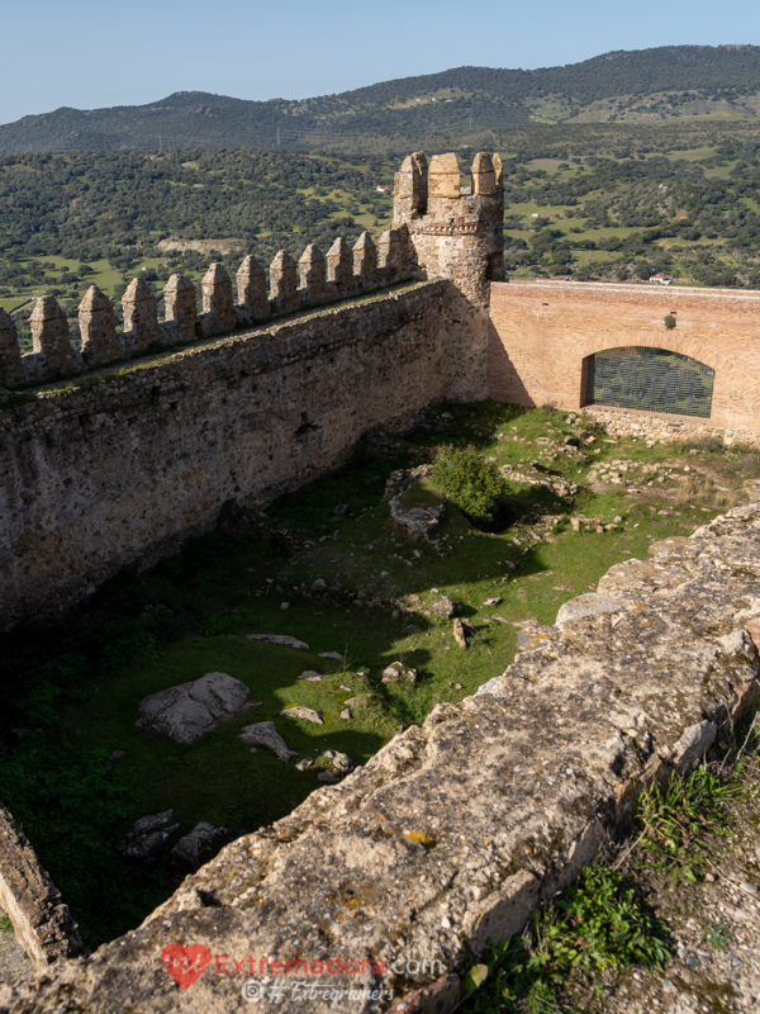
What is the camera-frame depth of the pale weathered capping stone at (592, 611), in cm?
382.8
